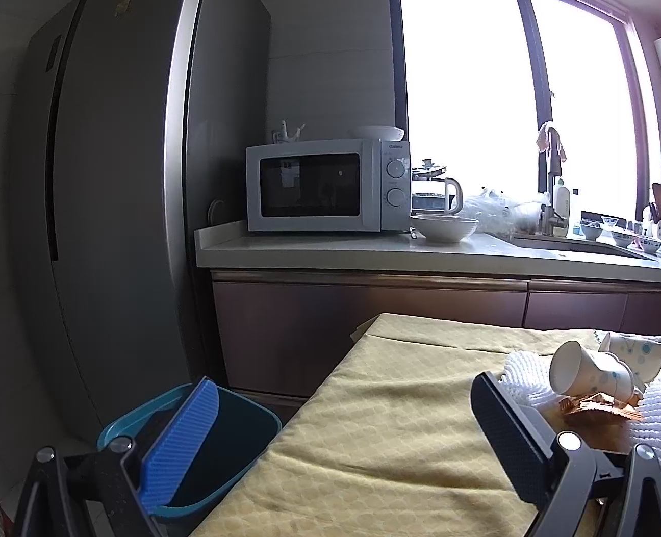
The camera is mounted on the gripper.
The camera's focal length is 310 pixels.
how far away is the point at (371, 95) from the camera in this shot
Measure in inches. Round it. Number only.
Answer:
42
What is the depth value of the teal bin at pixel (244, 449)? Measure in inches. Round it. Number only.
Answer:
14
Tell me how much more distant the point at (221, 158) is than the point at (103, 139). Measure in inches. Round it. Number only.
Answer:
9
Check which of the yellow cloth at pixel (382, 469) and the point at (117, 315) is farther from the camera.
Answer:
point at (117, 315)
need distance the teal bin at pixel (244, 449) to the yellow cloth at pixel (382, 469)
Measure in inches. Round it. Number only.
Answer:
10
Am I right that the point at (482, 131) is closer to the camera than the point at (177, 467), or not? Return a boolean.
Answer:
false
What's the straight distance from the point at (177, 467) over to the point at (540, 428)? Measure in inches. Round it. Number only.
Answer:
4
